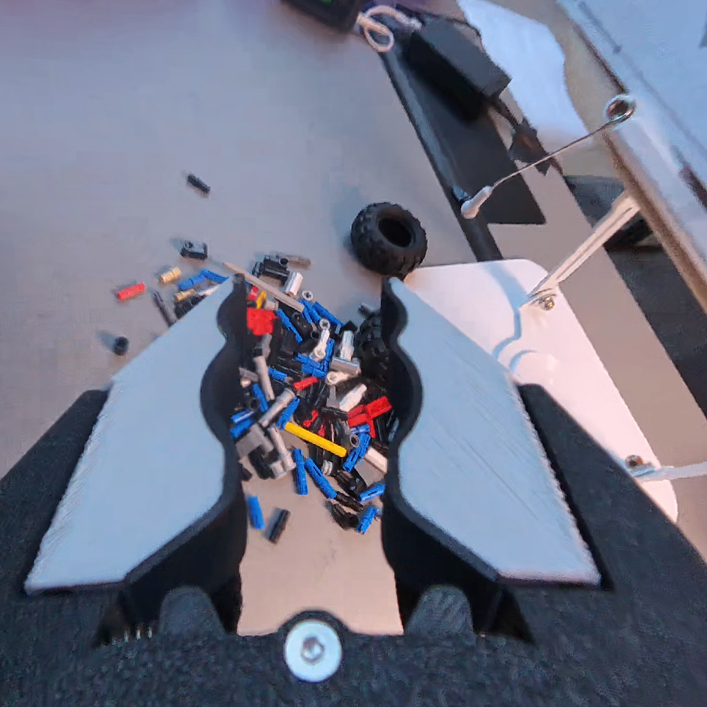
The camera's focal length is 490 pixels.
Input: Compared with the surface at column 292, row 419, is the surface at column 57, row 496 farther from the camera? Write 1 for yes and 0 for no.
Output: 0
Input: Compared with the surface at column 236, row 85, is the surface at column 425, row 438 farther from the camera? Write 1 for yes and 0 for no.
Output: 0
Input: Compared with the surface at column 496, row 591, is the surface at column 65, row 134 farther from the camera? Write 1 for yes and 0 for no.
Output: 1
Input: Is distance camera to the surface at column 295, row 260 smaller than 20 centimeters? Write 1 for yes and 0 for no.
Output: 0
